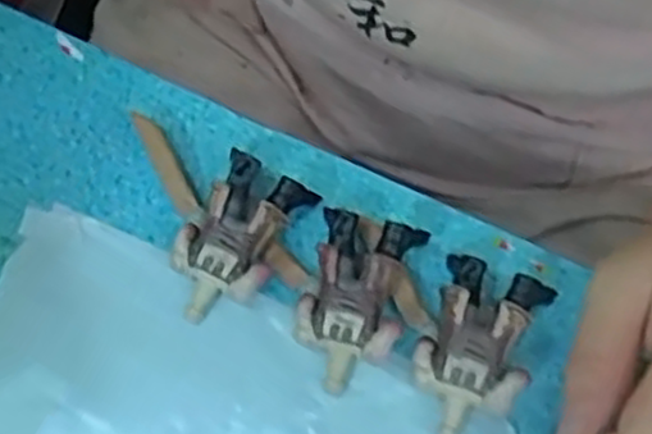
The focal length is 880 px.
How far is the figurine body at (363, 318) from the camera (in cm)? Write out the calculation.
Edge pixels: (338, 208), (338, 395)
True span ~ 6.4 cm
Span in pixels = 395 - 208 = 187 px
Distance from the camera = focal length * true span / span in pixels = 880 * 6.4 / 187 = 30.1 cm
